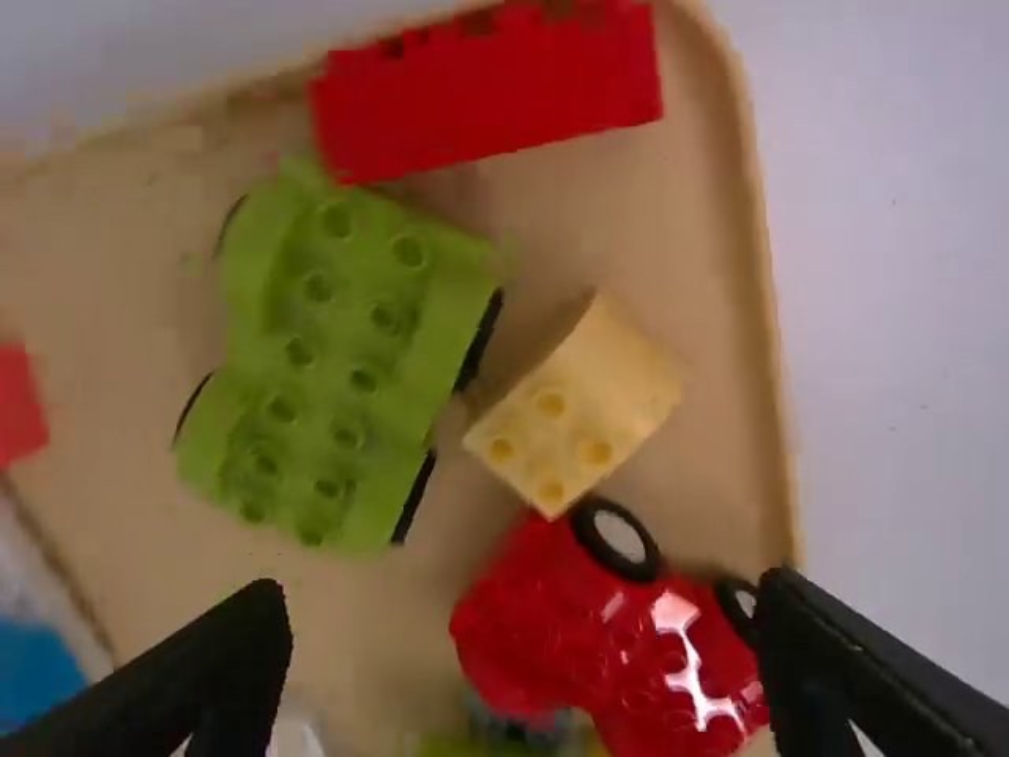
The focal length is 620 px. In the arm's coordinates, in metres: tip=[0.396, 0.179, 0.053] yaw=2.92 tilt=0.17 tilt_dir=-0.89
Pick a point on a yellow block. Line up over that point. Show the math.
Yellow block: pixel (576, 407)
Where the gripper would land: (552, 450)
Error right in the picture ≈ 0.006 m
Error up in the picture ≈ 0.012 m
Picture right, in the arm's axes = (cos(yaw), sin(yaw)) = (cos(2.92), sin(2.92)) = (-0.976, 0.220)
Picture up, in the arm's axes = (-sin(yaw), cos(yaw)) = (-0.220, -0.976)
Move = error right × picture right + error up × picture up = 0.006 × (-0.976, 0.220) + 0.012 × (-0.220, -0.976) = (-0.008, -0.010) m
Goal = tip + move = (0.396, 0.179) + (-0.008, -0.010) = (0.388, 0.169) m
Length of the move = √((-0.008)² + (-0.010)²) = 0.013 m
Already lined up (within 0.02 m)? 0.013 < 0.02, so yes
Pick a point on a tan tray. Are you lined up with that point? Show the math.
Tan tray: pixel (765, 316)
Where the gripper would land: (552, 450)
Error right in the picture ≈ 0.050 m
Error up in the picture ≈ 0.029 m
Picture right, in the arm's axes = (cos(yaw), sin(yaw)) = (cos(2.92), sin(2.92)) = (-0.976, 0.220)
Picture up, in the arm's axes = (-sin(yaw), cos(yaw)) = (-0.220, -0.976)
Move = error right × picture right + error up × picture up = 0.050 × (-0.976, 0.220) + 0.029 × (-0.220, -0.976) = (-0.055, -0.017) m
Goal = tip + move = (0.396, 0.179) + (-0.055, -0.017) = (0.341, 0.162) m
Length of the move = √((-0.055)² + (-0.017)²) = 0.058 m
Lined up (within 0.02 m)? 0.058 ≥ 0.02, so no
